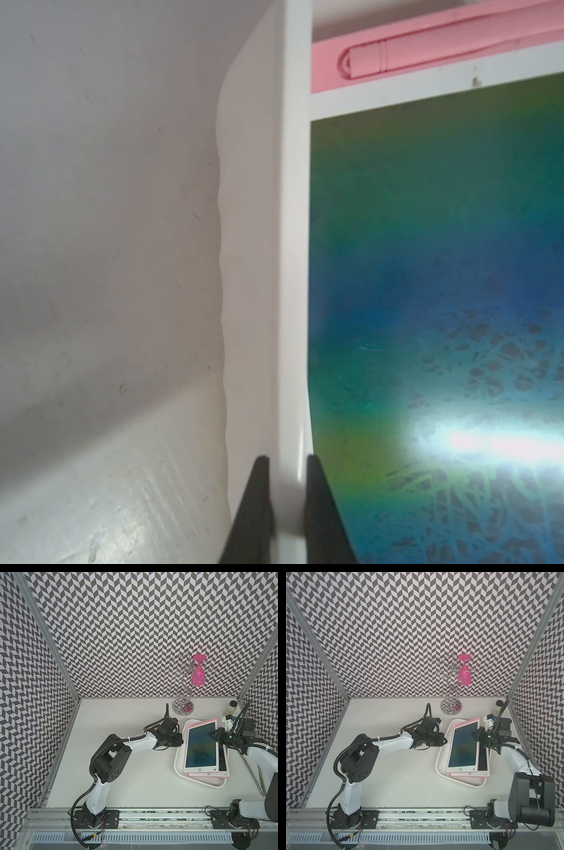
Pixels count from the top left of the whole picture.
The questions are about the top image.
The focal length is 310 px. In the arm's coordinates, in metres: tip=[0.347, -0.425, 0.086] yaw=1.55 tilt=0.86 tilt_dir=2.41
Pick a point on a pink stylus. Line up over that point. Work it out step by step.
Pink stylus: at (428, 54)
Where the gripper would land: (185, 433)
Gap right in the picture ≈ 0.040 m
Gap up in the picture ≈ 0.126 m
Picture right, in the arm's axes = (cos(yaw), sin(yaw)) = (cos(1.55), sin(1.55)) = (0.021, 1.000)
Picture up, in the arm's axes = (-sin(yaw), cos(yaw)) = (-1.000, 0.021)
Move = gap right × picture right + gap up × picture up = 0.040 × (0.021, 1.000) + 0.126 × (-1.000, 0.021) = (-0.125, 0.043) m
New position = tip + move = (0.347, -0.425) + (-0.125, 0.043) = (0.222, -0.382) m
Distance to move = √((-0.125)² + 0.043²) = 0.132 m
Lined up to begin with (within 0.02 m)? 0.132 ≥ 0.02, so no
